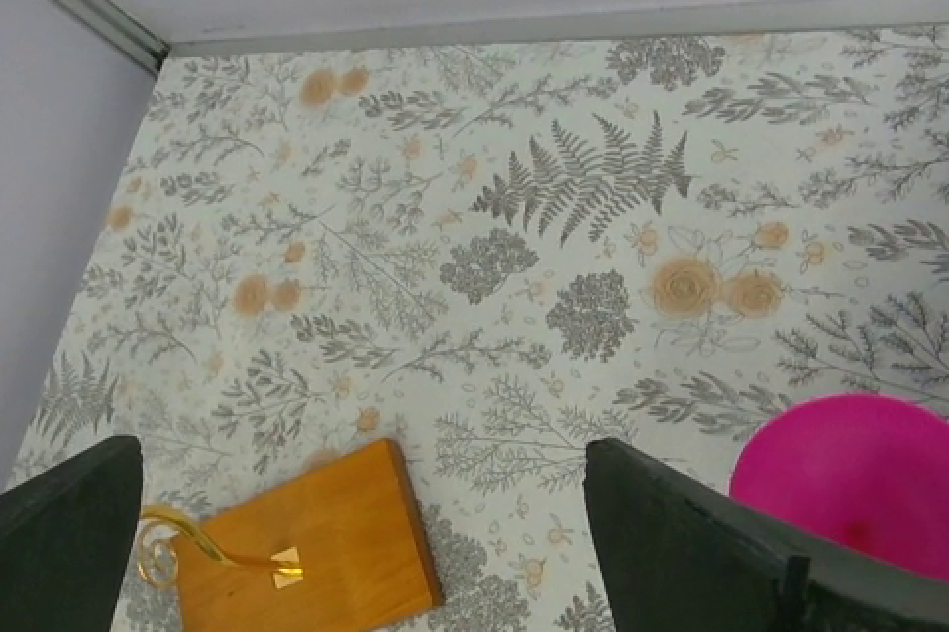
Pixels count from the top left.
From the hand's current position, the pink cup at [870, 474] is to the right.
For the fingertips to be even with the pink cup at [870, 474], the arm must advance 70 millimetres.
